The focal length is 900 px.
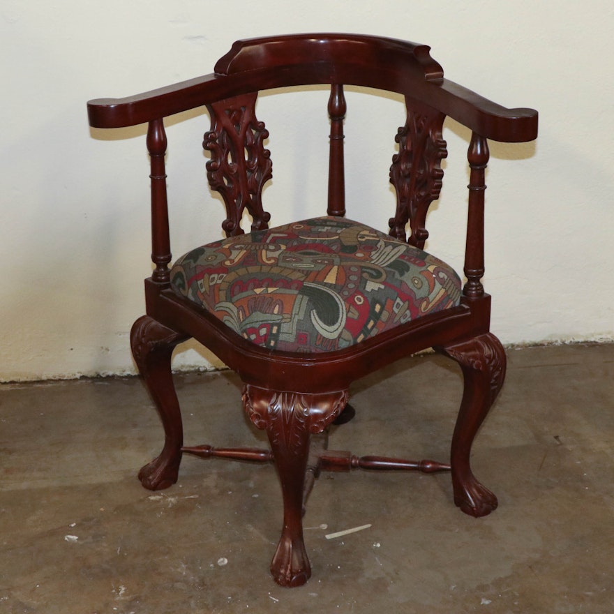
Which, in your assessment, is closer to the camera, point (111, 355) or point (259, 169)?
point (259, 169)

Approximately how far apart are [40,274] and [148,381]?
699mm

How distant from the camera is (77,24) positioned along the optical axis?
7.48ft

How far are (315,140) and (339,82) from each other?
0.47 m

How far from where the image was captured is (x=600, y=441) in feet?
7.41

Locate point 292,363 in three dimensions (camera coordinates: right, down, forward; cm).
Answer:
(-3, 10, 159)

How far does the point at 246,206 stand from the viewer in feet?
6.56

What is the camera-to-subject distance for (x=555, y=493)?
2053 millimetres

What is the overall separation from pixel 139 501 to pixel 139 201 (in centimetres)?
86

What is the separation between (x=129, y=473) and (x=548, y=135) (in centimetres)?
151

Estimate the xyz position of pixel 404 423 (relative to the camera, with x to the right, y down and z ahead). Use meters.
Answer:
(0.26, 0.31, 2.36)

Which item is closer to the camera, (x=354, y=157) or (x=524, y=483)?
(x=524, y=483)

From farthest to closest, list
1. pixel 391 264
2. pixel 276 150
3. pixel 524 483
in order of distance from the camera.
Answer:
pixel 276 150 > pixel 524 483 > pixel 391 264

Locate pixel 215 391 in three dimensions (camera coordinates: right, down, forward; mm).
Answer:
(-261, 239, 2547)

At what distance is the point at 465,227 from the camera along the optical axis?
105 inches

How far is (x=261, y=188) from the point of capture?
199 centimetres

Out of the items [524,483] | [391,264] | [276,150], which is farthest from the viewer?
[276,150]

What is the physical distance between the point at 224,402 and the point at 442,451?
0.63 meters

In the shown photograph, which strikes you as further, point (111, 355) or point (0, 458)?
point (111, 355)

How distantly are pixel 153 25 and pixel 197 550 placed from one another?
1322 mm

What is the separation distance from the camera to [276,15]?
2.35m

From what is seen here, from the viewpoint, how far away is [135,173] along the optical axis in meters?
2.45

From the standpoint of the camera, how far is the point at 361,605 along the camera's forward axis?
5.62ft
